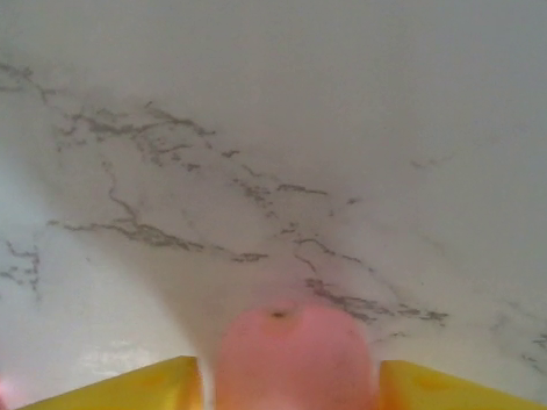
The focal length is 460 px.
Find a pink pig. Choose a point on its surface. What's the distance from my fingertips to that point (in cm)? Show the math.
Where the fingertips would meet: pixel (289, 382), depth ≈ 9.3 cm
Pink pig: pixel (295, 402), depth ≈ 7.2 cm
Forward = object depth - fingertip depth = 7.2 - 9.3 = -2.1 cm
Right of the fingertips ≈ 0.1 cm
Down from the fingertips ≈ -0.5 cm
Straight-line distance = sqrt(forward^2 + right^2 + down^2) = sqrt((-2.1)^2 + 0.1^2 + (-0.5)^2) = 2.2 cm
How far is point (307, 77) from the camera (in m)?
0.088
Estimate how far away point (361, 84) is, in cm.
8.7
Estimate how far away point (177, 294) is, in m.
0.098
